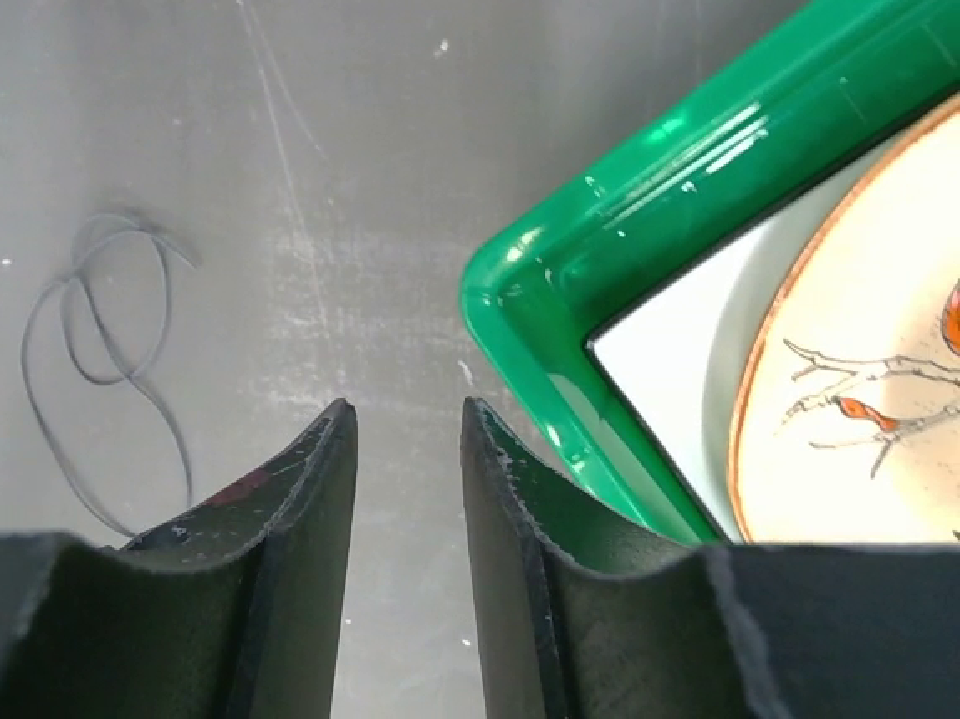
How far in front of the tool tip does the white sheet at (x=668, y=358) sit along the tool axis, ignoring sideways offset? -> Around 0.045 m.
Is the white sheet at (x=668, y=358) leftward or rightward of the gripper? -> Right.
